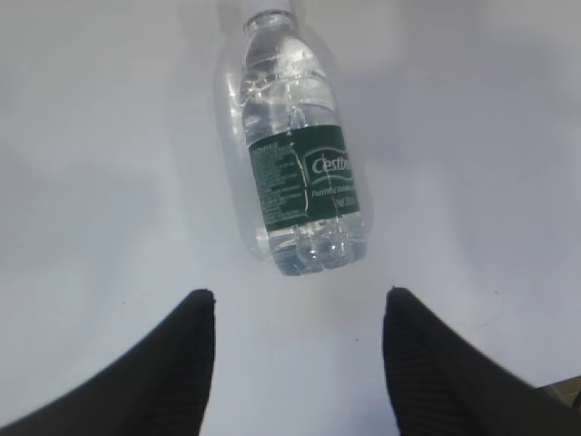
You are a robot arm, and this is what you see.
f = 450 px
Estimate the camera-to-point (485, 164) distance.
317 mm
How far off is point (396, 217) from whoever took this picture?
310 mm
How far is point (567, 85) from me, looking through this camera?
325 mm
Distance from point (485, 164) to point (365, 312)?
134 mm
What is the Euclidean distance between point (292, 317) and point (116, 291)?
117 mm
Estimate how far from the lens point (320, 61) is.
313 mm
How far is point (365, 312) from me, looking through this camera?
305 mm
